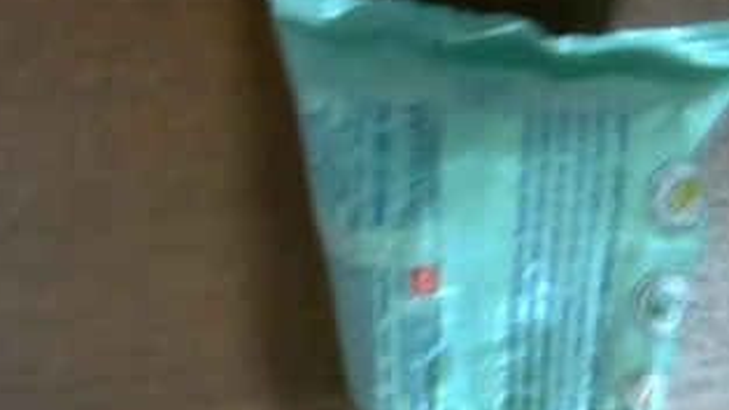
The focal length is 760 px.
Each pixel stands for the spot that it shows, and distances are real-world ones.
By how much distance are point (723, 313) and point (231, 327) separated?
121 mm

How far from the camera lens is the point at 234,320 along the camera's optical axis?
176 mm

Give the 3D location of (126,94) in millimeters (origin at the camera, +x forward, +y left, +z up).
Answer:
(152, 44, 21)

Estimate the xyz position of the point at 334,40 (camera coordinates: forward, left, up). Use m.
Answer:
(0.125, 0.004, 0.026)

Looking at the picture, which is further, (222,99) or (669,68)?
(222,99)

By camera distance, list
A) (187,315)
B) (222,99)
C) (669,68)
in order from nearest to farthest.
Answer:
(669,68) → (222,99) → (187,315)

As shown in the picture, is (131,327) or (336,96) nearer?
(336,96)

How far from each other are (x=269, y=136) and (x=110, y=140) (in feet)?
0.099

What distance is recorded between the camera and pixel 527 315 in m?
0.133

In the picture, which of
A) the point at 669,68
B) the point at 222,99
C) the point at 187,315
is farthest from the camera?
the point at 187,315

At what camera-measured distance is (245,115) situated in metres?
0.155

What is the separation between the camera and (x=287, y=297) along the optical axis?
173 millimetres

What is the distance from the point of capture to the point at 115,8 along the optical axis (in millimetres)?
145

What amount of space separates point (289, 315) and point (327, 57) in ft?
0.234

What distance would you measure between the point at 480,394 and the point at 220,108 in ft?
0.245

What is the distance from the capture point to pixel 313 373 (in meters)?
0.183

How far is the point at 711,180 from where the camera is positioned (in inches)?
6.45

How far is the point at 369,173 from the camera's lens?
0.416 feet

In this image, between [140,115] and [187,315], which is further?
[187,315]

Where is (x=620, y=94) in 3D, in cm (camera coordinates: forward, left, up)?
(12.0, -4.2, 1.8)

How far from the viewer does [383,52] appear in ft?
0.404

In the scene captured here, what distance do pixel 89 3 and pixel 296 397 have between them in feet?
0.320

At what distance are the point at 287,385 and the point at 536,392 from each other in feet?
0.225
